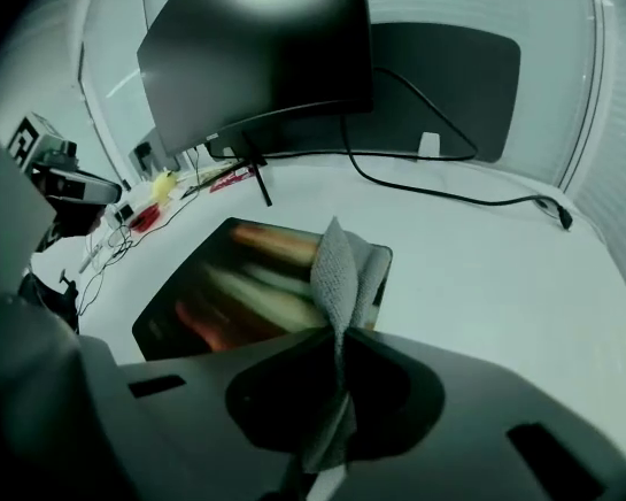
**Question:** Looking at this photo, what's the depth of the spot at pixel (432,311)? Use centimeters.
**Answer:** 10.7

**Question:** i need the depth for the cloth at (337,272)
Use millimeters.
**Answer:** 127

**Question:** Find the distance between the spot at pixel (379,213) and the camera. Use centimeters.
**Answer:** 19.4

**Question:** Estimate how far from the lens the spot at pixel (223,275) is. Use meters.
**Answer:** 0.179

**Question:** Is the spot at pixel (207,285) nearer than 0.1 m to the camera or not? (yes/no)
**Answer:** No.

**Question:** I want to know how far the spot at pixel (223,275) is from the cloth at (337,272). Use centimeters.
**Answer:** 12.6

